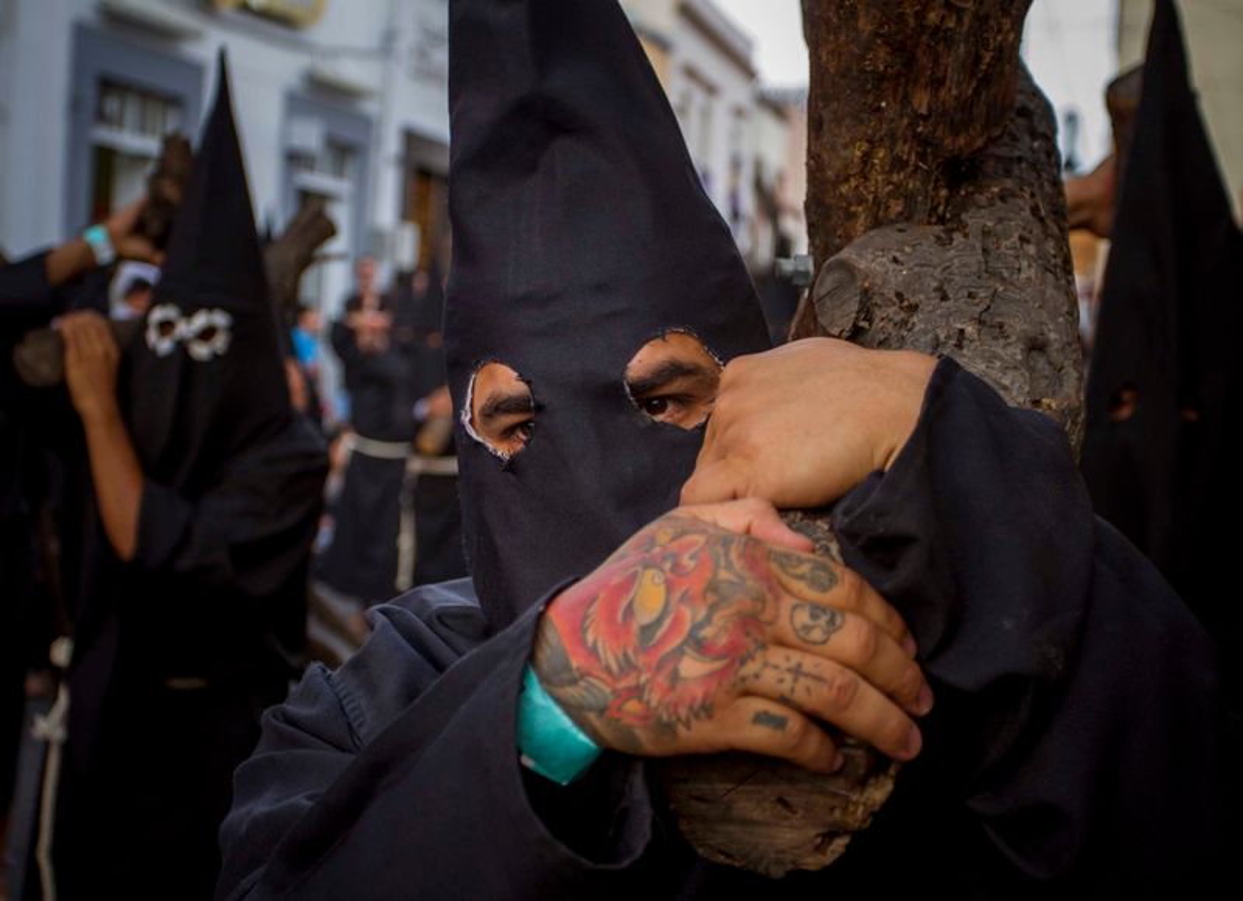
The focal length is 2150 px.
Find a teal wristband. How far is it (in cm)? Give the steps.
Location: (550, 735)
Endpoints: (522, 673), (575, 779)
Size in the image = √((575 − 522)² + (779 − 673)²) = 119 px
Real size ≈ 5.7 cm
Distance from the camera = focal length × real size ÷ size in the image = 2150 × 5.7 ÷ 119 = 103.0 cm
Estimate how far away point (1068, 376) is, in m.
1.138
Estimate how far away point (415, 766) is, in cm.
109.0
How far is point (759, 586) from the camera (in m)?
0.960
